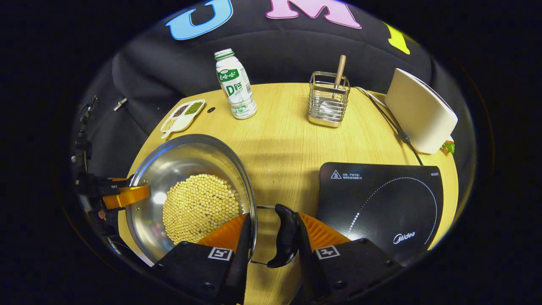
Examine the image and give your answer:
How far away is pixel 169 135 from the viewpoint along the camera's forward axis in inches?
13.32

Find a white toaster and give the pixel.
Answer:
(421, 112)

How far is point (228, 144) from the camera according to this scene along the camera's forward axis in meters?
0.284

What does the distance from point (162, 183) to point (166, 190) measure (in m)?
0.019

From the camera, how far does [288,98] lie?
358 mm

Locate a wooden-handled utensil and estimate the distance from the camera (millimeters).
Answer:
(340, 71), 221 millimeters

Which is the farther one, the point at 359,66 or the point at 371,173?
the point at 359,66

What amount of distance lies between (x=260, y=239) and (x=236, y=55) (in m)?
0.661

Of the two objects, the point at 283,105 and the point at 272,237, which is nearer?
the point at 272,237

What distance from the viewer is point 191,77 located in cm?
45.4

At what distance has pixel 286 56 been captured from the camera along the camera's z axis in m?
0.403

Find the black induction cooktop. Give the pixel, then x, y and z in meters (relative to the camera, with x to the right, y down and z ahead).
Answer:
[381,199], at (0.140, 0.063, 0.124)

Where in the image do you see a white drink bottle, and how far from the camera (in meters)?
[233, 84], 0.236 meters

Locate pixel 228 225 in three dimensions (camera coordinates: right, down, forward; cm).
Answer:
(-4.0, 7.2, 10.4)

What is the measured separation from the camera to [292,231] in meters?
0.099

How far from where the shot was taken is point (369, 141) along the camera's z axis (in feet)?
0.773

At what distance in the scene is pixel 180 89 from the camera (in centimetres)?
48.6

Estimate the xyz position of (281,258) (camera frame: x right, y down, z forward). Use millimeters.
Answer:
(8, 94, 80)

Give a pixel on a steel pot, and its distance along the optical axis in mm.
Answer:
[186, 156], 203 mm

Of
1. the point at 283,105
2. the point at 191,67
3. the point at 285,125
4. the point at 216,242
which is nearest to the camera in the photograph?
the point at 216,242

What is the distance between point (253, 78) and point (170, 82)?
41.5 cm
